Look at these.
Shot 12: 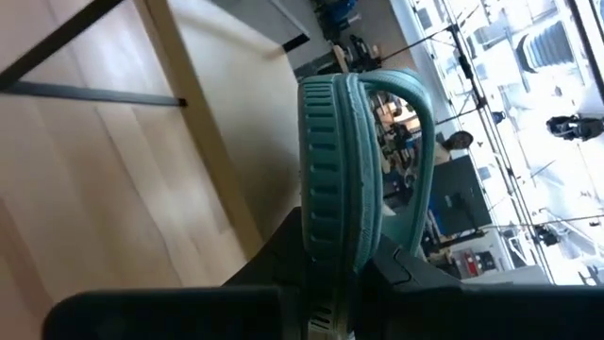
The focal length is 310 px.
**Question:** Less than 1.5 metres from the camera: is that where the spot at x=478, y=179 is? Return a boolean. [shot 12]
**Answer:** False

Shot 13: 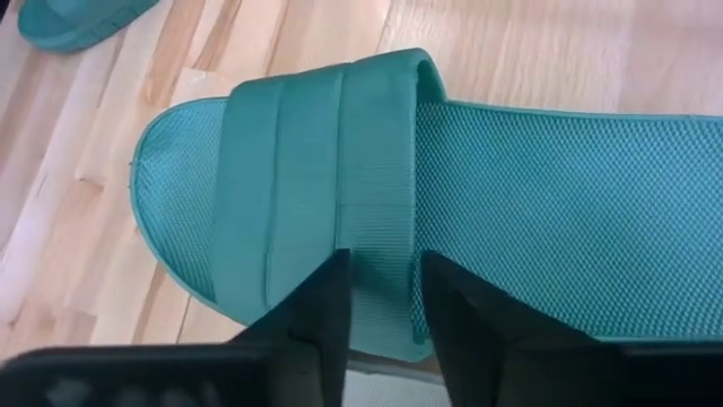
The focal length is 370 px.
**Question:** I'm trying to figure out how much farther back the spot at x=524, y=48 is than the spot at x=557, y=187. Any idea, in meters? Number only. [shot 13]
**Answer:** 0.21

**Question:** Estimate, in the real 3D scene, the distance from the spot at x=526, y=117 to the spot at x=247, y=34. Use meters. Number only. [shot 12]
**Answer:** 4.27

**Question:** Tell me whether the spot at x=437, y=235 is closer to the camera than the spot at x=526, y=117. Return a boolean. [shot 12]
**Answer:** True

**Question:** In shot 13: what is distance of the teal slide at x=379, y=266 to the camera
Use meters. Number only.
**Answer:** 0.11

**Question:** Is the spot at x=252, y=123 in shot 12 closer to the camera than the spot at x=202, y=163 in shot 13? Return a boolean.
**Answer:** False

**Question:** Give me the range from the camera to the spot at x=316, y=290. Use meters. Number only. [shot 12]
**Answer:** 0.08

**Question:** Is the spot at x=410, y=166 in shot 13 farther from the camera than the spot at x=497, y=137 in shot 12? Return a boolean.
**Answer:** False

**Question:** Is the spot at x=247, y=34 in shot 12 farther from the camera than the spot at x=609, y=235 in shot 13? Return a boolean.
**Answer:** True

